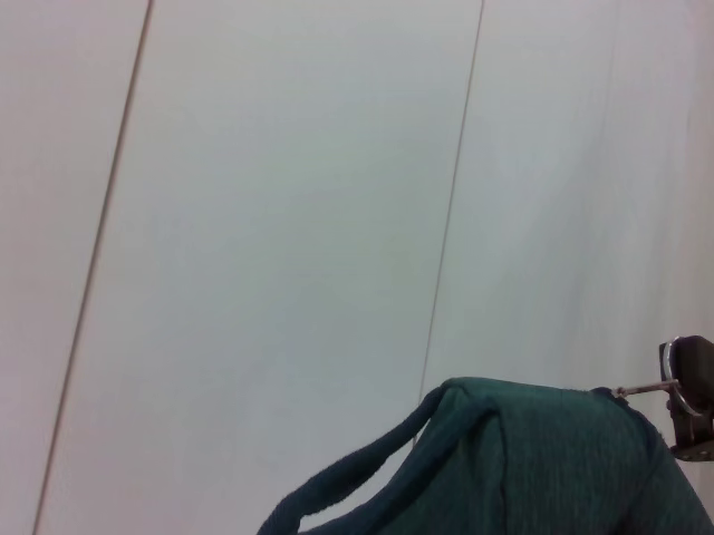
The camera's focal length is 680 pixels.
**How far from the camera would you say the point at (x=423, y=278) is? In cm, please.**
Maybe 67.4cm.

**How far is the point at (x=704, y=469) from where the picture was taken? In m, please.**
About 1.376m from the camera.

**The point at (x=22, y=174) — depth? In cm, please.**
Estimated at 39.4cm.

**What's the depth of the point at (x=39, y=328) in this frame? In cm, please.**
It's about 40.8cm away.

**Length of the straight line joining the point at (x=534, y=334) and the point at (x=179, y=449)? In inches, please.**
19.9in

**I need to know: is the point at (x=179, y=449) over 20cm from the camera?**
yes

